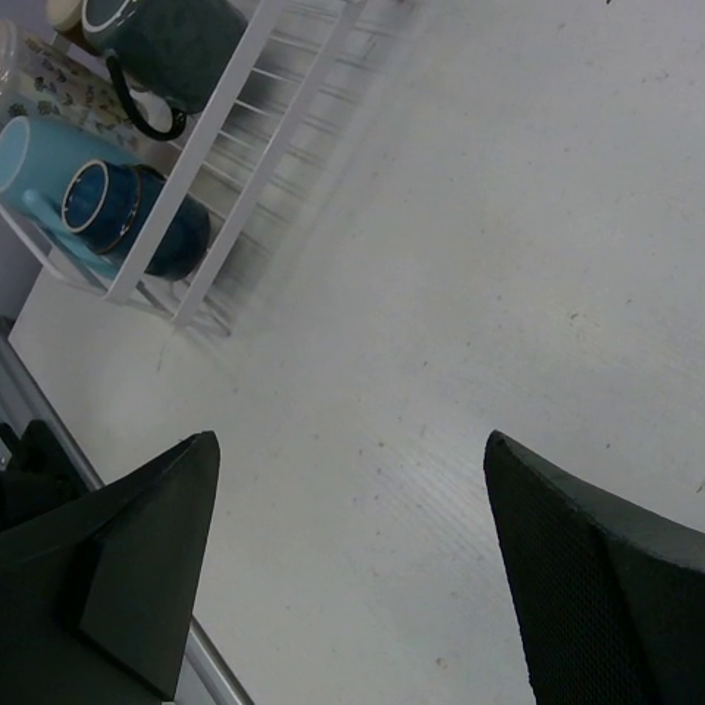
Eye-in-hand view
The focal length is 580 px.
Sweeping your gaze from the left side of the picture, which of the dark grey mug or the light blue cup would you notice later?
the dark grey mug

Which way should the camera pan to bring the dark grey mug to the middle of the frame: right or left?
left

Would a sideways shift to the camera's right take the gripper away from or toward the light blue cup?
away from

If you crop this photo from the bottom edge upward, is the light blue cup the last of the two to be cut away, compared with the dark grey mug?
no

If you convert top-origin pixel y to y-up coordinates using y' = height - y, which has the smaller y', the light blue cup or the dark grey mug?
the light blue cup

